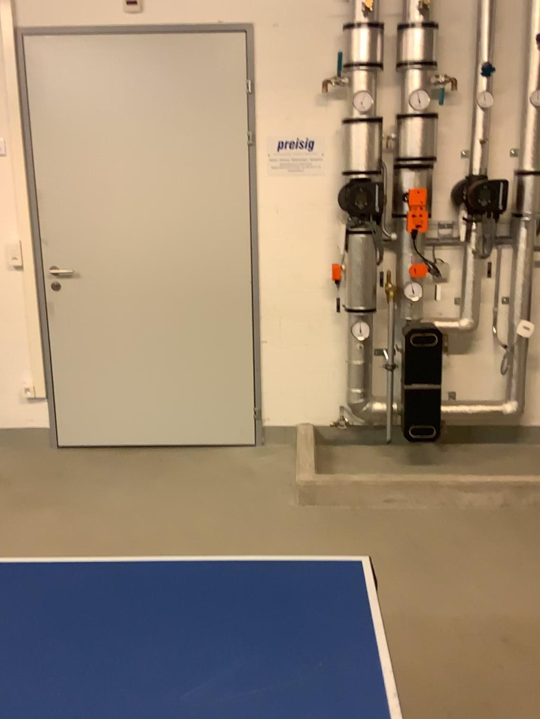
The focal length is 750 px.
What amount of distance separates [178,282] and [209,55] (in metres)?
1.18

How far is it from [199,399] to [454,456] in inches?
56.1

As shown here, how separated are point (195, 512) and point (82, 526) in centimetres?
50

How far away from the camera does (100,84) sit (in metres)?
3.83

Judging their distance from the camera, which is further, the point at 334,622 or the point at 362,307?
the point at 362,307

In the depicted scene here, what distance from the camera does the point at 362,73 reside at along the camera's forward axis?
3.65m

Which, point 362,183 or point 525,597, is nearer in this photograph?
point 525,597

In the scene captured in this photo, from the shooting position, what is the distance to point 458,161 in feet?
12.8

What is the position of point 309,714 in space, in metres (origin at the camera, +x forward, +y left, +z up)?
(1.10, -0.06, -0.51)

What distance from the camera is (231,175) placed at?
3.92 meters

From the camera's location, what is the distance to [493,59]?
3.73 metres

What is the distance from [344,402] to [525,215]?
1.41 m

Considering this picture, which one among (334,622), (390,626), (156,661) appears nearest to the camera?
(156,661)

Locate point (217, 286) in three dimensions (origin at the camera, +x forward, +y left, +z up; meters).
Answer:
(4.07, 0.29, 0.40)

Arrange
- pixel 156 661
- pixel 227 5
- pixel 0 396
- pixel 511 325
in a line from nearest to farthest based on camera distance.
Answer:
pixel 156 661
pixel 227 5
pixel 511 325
pixel 0 396

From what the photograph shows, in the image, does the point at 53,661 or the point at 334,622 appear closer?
the point at 53,661

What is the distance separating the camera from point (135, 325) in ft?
13.6

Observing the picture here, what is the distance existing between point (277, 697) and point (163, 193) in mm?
3193

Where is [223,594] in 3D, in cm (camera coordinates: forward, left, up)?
(140, 8, -43)

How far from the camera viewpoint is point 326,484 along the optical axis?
3.65 m

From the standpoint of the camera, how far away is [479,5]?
3682mm

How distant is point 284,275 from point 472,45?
151 cm

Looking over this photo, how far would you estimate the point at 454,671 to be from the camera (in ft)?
7.60
